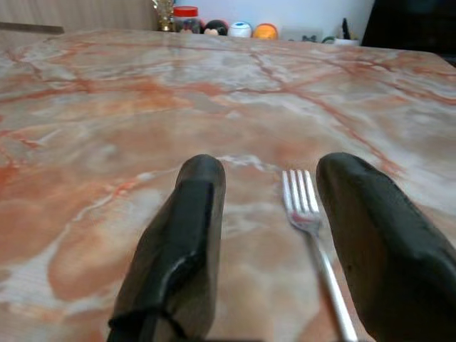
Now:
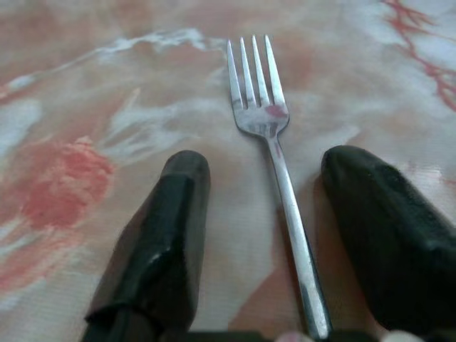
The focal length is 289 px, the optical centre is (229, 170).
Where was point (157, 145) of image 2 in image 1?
[241, 228]
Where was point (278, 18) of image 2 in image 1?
[309, 156]
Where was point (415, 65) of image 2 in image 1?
hidden
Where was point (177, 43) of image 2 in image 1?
[245, 164]
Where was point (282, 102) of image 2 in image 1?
[317, 211]
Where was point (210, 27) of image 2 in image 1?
[265, 156]
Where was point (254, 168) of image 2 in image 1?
[302, 249]
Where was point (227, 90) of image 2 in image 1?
[282, 200]
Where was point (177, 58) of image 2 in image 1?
[246, 174]
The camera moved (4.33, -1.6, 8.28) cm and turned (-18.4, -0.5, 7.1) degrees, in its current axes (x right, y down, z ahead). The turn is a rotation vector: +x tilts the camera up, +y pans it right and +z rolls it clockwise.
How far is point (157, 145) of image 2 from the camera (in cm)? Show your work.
Same point in image 1: (241, 228)
Lens distortion: small
Corrected for the turn = (241, 228) rotated by (18.4, 0.5, -7.1) degrees = (245, 132)
Parallax in x = 245 - 157 = 88 px
Pixels from centre = 245 - 229 = 16 px
Depth = (focal length * move right - pixels from centre * move ahead) / parallax = (289 * 4.33 - 16 * 8.28) / 88 = (1251.37 - 132.48) / 88 = 1118.89 / 88 = 12.7 cm
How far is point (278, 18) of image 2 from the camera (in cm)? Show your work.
Same point in image 1: (309, 156)
Lens distortion: small
Corrected for the turn = (309, 156) rotated by (18.4, 0.5, -7.1) degrees = (309, 47)
Parallax in x = 309 - 278 = 31 px
Pixels from centre = 309 - 229 = 80 px
Depth = (focal length * move right - pixels from centre * move ahead) / parallax = (289 * 4.33 - 80 * 8.28) / 31 = (1251.37 - 662.4) / 31 = 588.97 / 31 = 19.0 cm
